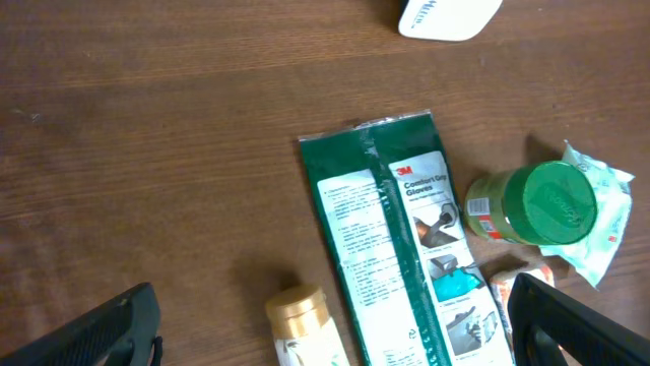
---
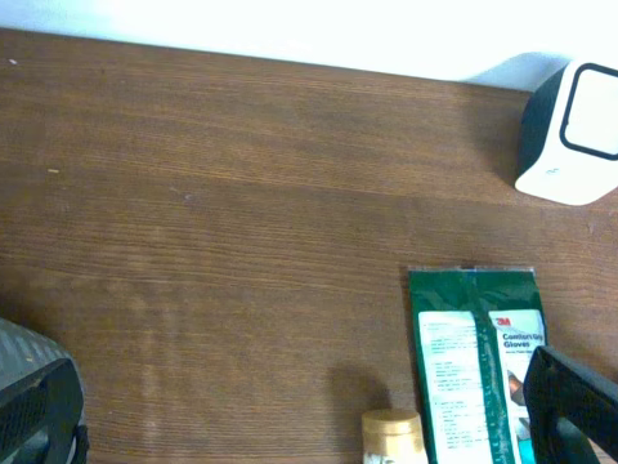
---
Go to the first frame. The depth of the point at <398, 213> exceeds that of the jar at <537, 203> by 5.3 cm.
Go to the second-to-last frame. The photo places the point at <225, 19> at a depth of 32.2 cm.
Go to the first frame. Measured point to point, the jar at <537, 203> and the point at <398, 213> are 11.0 cm apart.
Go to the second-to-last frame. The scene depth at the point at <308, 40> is 33.2 cm.
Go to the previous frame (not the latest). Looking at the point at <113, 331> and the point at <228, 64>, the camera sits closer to the point at <113, 331>.
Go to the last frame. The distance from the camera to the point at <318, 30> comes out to 42.5 cm.
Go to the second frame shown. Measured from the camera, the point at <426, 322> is 39.8 cm away.
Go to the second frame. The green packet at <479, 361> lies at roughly 38.9 cm from the camera.
